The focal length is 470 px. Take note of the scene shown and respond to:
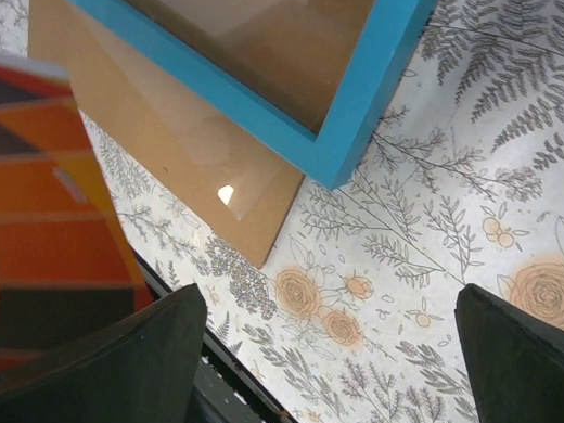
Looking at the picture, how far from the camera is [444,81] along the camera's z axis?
235 mm

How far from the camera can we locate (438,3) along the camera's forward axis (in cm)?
22.6

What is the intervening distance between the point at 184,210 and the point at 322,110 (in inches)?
6.49

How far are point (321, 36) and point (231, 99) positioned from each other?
0.065 meters

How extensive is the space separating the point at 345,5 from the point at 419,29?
4.8 centimetres

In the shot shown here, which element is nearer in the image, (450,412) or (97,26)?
(450,412)

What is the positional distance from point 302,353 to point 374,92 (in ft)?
0.696

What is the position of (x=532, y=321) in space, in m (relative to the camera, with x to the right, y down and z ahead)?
(0.057, 0.025, 0.100)

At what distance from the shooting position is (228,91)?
29.3 centimetres

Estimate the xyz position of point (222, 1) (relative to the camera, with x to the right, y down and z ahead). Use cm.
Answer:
(-3.6, -13.1, 30.4)

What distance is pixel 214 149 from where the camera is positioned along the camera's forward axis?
0.344 metres

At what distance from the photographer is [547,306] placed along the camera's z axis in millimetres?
231

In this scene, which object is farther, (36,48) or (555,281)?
(36,48)

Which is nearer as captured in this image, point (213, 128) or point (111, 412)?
point (111, 412)

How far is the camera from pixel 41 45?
0.450 metres

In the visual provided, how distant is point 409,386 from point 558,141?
7.22 inches

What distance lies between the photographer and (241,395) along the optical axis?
0.426 m

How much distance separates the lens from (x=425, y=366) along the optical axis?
0.290 metres

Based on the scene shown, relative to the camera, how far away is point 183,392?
0.130m

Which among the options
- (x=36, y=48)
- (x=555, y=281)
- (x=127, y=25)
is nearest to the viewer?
(x=555, y=281)

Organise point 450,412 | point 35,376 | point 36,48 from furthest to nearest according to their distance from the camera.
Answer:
point 36,48, point 450,412, point 35,376

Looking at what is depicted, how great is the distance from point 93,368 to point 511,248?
0.216m

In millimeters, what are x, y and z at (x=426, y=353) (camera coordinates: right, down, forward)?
(92, 90, 287)
